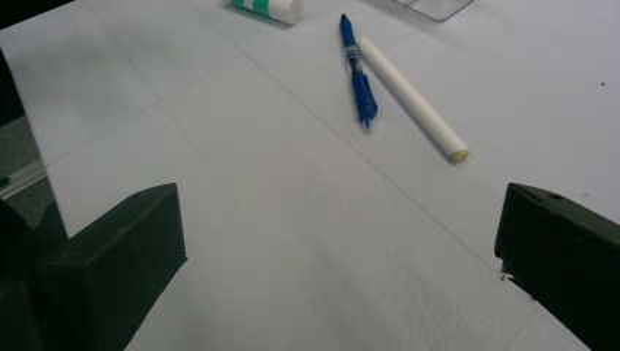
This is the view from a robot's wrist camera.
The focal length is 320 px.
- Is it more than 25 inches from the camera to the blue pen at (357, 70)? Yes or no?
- no
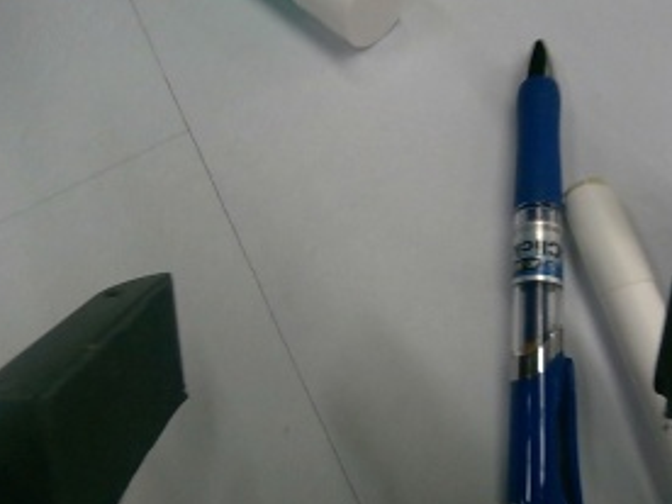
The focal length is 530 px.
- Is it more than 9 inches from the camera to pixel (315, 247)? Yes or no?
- no
